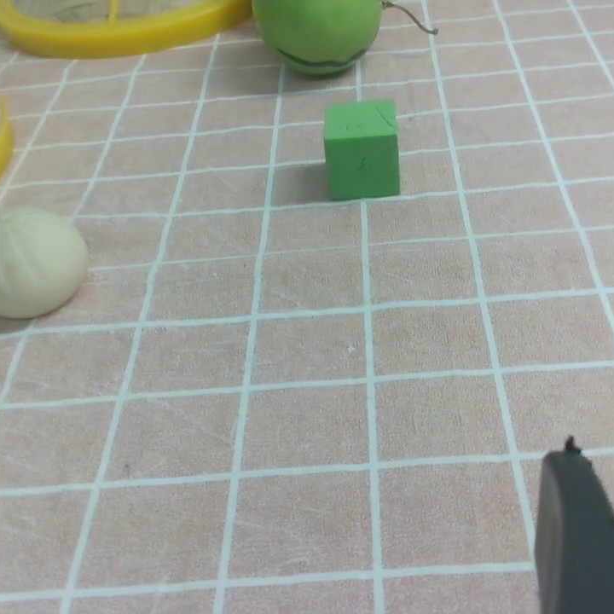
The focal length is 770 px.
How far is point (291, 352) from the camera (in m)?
0.310
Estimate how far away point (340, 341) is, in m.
0.311
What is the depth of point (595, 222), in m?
0.351
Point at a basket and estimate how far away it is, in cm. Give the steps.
Location: (57, 28)
Endpoints: (0, 29), (228, 29)
Size in the image = 228 − 0 = 228 px
Physical size ≈ 16.0 cm
Depth = focal length × physical size / size in the image = 770 × 16.0 / 228 = 54.0 cm
